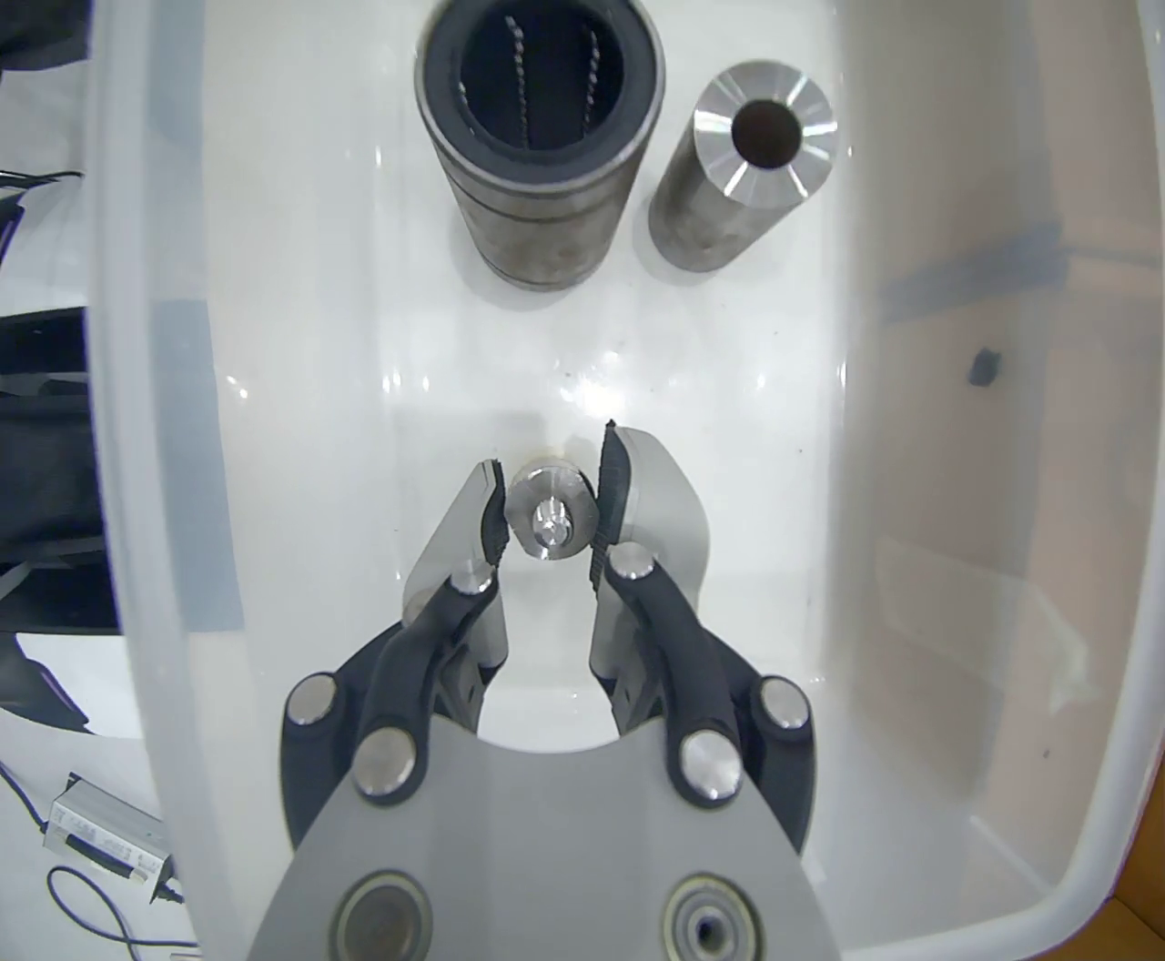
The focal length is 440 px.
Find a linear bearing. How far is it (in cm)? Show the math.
Location: (536, 180)
Edges: (433, 145), (647, 145)
Apparent size = 647 − 433 = 214 px
Physical size ≈ 4.3 cm
Distance = focal length × physical size / apparent size = 440 × 4.3 / 214 = 8.8 cm
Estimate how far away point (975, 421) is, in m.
0.111
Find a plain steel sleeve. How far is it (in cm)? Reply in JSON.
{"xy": [738, 180], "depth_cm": 10.5}
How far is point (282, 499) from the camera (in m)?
0.158
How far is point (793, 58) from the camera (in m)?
0.148
